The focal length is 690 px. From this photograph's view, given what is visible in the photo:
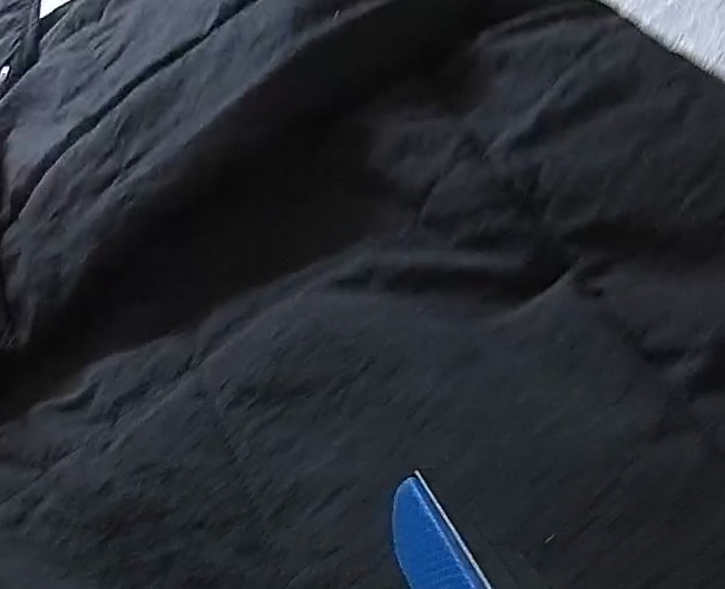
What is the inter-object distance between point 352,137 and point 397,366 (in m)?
0.080

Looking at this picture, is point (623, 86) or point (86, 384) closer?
point (623, 86)

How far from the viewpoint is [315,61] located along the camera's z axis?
21.5 cm

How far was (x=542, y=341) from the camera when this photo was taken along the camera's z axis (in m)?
0.158

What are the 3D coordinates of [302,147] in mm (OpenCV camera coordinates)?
(-19, -48, 222)

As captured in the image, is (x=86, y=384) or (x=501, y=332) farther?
(x=86, y=384)

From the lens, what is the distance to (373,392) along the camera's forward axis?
17.2 cm

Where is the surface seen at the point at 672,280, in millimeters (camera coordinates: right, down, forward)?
(74, -3, 151)

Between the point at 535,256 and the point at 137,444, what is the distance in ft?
0.415

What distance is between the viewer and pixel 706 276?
147 mm

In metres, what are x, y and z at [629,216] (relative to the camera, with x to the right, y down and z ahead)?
(0.067, -0.019, 0.162)

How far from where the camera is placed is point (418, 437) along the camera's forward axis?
161 mm

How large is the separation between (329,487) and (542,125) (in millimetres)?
111

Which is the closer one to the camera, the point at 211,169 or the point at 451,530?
the point at 451,530

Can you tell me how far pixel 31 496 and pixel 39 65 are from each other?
24.0 centimetres

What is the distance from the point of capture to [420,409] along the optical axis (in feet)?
0.538

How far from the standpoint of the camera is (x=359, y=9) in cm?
21.5

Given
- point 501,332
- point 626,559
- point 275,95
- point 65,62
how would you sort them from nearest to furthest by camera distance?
point 626,559, point 501,332, point 275,95, point 65,62

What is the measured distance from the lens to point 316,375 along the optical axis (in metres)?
0.181

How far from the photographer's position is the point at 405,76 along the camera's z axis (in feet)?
0.707

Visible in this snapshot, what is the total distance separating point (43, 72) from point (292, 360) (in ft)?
0.780

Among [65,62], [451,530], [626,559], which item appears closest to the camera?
[451,530]

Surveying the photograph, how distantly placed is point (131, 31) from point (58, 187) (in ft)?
0.307
